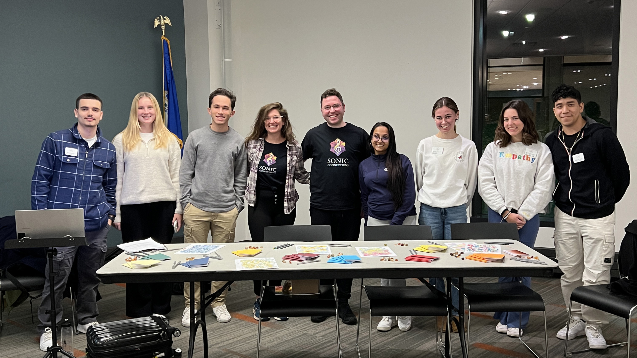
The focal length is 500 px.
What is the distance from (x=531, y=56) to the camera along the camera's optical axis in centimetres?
539

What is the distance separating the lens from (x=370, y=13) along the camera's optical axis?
18.5 ft

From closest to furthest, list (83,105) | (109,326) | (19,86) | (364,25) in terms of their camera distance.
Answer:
(109,326), (83,105), (19,86), (364,25)

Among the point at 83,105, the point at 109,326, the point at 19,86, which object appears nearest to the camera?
the point at 109,326

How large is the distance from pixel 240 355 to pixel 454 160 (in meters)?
1.97

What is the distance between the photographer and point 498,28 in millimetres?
5406

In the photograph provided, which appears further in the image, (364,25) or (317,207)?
(364,25)

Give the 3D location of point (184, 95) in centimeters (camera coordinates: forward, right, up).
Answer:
(615, -164, 102)

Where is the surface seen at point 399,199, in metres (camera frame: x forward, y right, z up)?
(3.62, 0.58, -0.14)

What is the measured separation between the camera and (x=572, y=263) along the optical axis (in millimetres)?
3432

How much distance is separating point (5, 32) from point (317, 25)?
10.3 feet

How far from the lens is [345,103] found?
229 inches

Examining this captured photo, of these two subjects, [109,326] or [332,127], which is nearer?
[109,326]

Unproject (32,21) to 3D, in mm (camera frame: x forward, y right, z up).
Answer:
(4711, -2672, 1476)

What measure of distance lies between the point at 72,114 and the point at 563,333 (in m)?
4.75

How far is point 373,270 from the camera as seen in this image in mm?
2518

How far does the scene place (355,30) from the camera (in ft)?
18.7

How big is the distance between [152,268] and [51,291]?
86 centimetres

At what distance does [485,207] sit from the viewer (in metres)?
5.62

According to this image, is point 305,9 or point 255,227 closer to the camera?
point 255,227

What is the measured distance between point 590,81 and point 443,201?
2.65 m

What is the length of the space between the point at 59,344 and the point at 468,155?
3.14 meters

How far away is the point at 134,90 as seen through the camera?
5.57 meters
